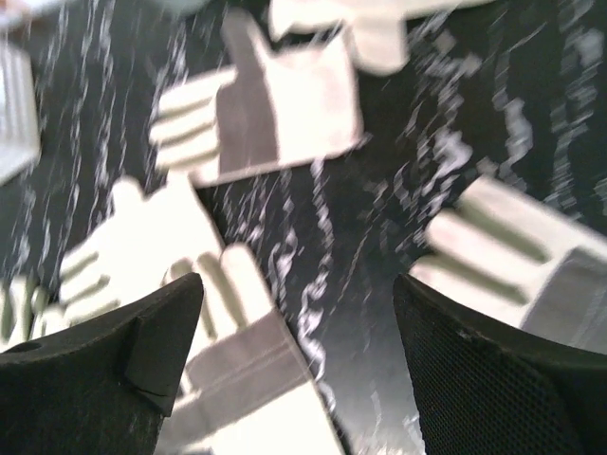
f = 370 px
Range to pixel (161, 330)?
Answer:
The camera is 4.1 inches from pixel (161, 330).
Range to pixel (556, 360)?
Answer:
The camera is 2.5 inches from pixel (556, 360).
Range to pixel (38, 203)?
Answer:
The camera is 21.9 inches from pixel (38, 203).
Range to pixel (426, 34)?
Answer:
The camera is 13.7 inches from pixel (426, 34).
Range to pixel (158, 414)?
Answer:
The camera is 4.1 inches from pixel (158, 414).
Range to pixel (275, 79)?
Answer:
The camera is 15.8 inches from pixel (275, 79).
